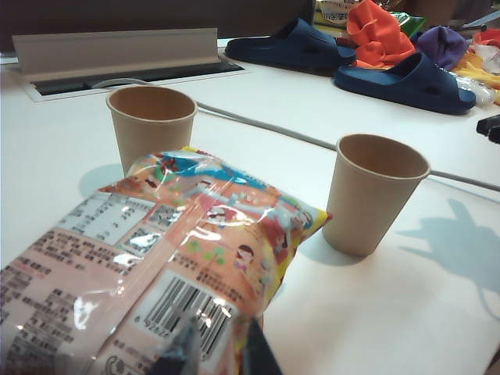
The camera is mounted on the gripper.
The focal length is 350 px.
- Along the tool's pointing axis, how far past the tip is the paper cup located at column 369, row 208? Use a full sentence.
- Only counting the approach direction, the paper cup located at column 369, row 208 is forward of the fingertip plane by 17.7cm.
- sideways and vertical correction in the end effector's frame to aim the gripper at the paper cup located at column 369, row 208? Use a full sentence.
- In the gripper's frame, pointing the fingers straight at the paper cup located at column 369, row 208 calls for a shift of 9.8cm to the right and 7.3cm down.
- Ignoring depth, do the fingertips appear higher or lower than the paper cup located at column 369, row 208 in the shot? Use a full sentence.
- The fingertips are lower in the shot.
